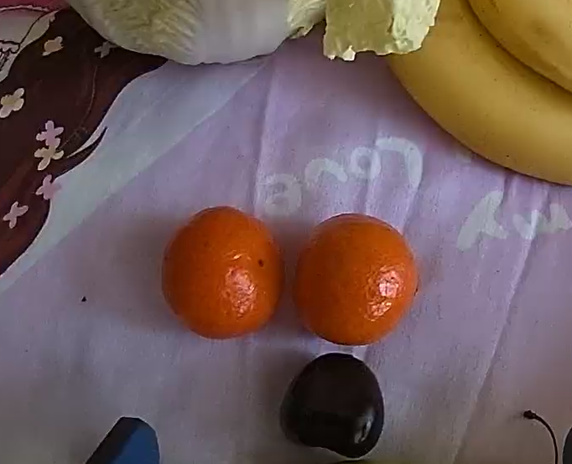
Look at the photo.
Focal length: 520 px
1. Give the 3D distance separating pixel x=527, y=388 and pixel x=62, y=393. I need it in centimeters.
Just about 15.4 cm.
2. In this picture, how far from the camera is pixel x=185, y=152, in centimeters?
17.7 cm or so.
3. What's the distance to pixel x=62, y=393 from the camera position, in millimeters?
Close to 154 mm.
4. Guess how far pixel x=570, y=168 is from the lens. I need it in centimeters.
It's roughly 15.9 cm from the lens.
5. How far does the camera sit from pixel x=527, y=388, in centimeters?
14.6 cm.
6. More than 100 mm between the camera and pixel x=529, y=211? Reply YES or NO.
YES
